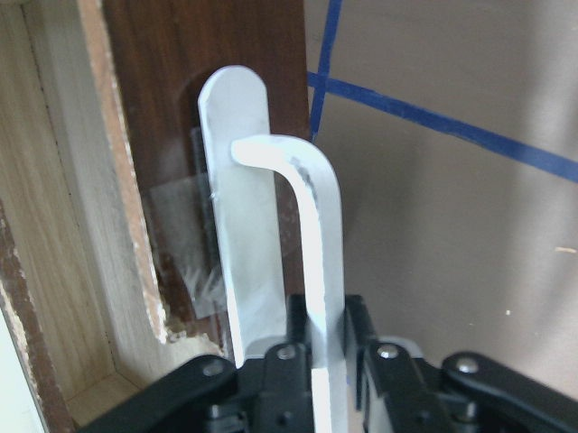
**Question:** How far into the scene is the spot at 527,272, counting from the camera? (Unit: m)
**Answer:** Roughly 0.240 m.

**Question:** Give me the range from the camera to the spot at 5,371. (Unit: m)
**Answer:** Roughly 0.210 m.

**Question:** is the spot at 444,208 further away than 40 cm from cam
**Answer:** No.

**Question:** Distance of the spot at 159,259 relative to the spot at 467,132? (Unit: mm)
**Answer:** Roughly 184 mm.

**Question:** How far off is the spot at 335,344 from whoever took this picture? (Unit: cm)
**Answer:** Roughly 13.9 cm.

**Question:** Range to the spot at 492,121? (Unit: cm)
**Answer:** Roughly 22.6 cm.

